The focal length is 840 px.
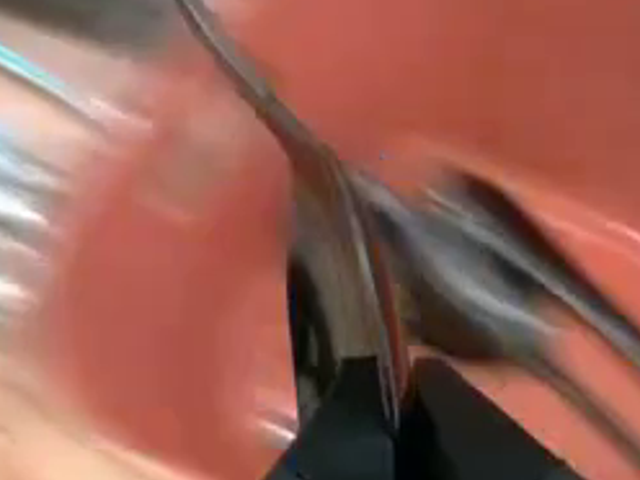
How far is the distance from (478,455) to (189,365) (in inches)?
8.91

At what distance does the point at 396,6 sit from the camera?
28.3cm

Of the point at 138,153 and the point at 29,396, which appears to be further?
the point at 29,396

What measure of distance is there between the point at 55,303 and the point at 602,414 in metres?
0.19

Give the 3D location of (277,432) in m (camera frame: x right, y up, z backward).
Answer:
(-0.016, -0.071, -0.306)

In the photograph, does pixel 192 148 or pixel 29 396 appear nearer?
pixel 192 148

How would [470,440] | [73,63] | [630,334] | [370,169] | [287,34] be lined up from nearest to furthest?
[470,440] < [287,34] < [630,334] < [370,169] < [73,63]

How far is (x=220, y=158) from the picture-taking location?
269mm

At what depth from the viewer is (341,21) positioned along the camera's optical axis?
0.28 m

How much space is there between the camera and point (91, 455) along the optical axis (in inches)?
12.32

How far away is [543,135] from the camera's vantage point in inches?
12.20

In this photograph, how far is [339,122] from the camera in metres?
0.31

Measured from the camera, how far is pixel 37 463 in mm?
314

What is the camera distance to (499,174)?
1.096ft

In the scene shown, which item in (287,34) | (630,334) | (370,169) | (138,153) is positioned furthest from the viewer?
(370,169)

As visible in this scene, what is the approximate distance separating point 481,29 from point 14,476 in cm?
23.6

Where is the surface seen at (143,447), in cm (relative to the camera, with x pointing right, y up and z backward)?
(-4.8, -5.6, -22.2)

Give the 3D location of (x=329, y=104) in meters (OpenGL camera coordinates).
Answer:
(0.003, 0.049, -0.302)

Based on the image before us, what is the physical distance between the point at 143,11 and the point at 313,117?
0.456ft

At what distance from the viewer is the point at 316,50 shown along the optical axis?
0.28 m

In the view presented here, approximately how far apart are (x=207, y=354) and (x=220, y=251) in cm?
4.1

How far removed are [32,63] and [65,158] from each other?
0.197 ft

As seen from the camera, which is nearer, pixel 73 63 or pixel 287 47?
pixel 287 47
